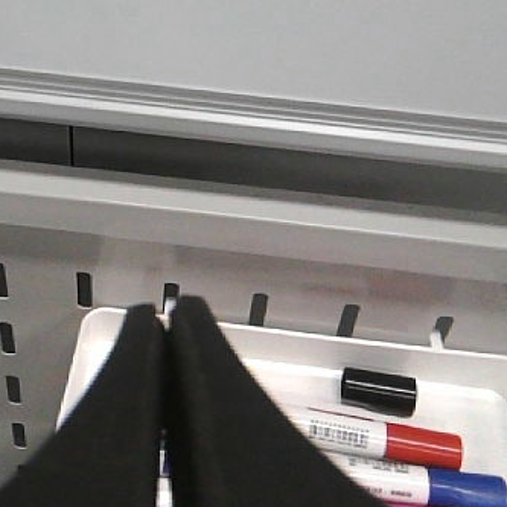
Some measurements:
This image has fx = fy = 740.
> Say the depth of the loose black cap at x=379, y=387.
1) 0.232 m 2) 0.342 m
2)
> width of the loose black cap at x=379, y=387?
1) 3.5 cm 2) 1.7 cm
2)
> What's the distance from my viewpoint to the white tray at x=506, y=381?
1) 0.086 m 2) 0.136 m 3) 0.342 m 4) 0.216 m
3)
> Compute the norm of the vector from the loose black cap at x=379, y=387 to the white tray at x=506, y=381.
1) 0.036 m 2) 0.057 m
2)
